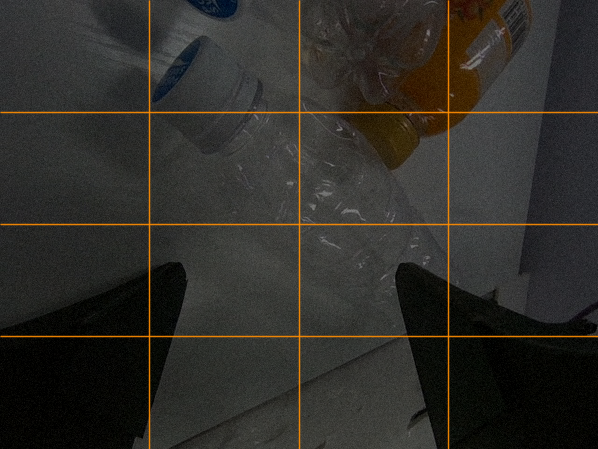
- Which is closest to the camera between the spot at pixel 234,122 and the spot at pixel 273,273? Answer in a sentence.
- Of the spot at pixel 234,122 and the spot at pixel 273,273, the lower depth value goes to the spot at pixel 234,122.
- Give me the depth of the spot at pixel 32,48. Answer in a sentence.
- The spot at pixel 32,48 appears at a camera distance of 10.8 cm.
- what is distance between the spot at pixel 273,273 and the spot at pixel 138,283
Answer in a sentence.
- The segment joining the spot at pixel 273,273 and the spot at pixel 138,283 has a length of 8.6 cm.
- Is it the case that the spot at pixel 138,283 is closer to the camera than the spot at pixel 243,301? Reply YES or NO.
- YES
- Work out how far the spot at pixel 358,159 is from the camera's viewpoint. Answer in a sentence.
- Along the camera's viewing axis, the spot at pixel 358,159 is 14.0 cm out.
